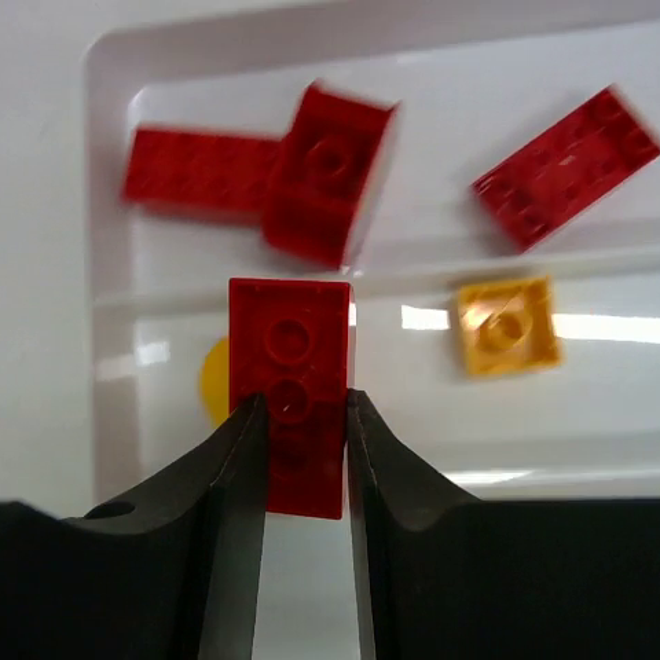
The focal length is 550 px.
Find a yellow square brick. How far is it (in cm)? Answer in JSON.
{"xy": [508, 333], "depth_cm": 18.9}
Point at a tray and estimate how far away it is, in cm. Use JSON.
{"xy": [651, 406], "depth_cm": 20.3}
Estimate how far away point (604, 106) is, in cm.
19.4
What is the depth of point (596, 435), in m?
0.20
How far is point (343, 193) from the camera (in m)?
0.18
